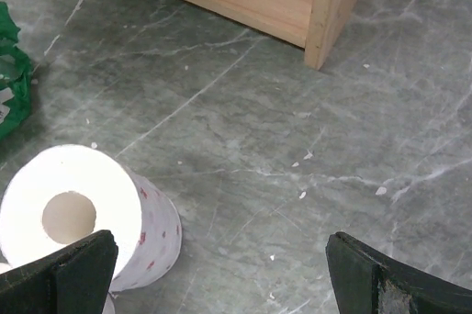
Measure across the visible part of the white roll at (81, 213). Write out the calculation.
Actual size ≈ 14.8 cm
Opposite edges: (4, 195), (181, 238)
Size in pixels = √((181 − 4)² + (238 − 195)²) = 182 px
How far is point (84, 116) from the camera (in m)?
0.395
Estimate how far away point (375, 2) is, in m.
0.388
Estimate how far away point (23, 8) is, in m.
0.433
